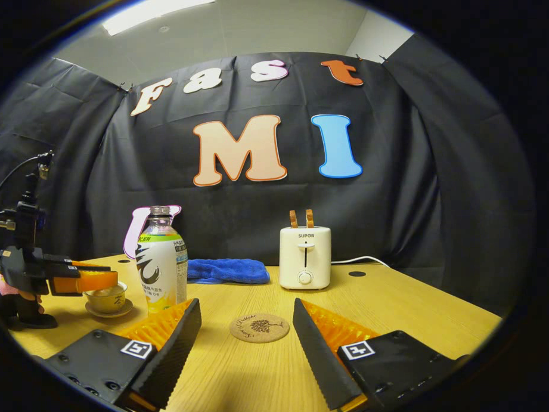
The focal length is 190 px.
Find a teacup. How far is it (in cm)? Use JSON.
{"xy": [106, 299], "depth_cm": 20.6}
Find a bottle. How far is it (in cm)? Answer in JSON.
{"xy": [161, 268], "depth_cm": 18.1}
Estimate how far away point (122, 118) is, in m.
0.892
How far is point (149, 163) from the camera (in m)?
0.849
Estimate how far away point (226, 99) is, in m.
0.764
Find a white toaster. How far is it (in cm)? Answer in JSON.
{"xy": [304, 257], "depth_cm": 41.6}
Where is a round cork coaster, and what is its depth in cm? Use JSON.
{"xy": [259, 328], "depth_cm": 25.7}
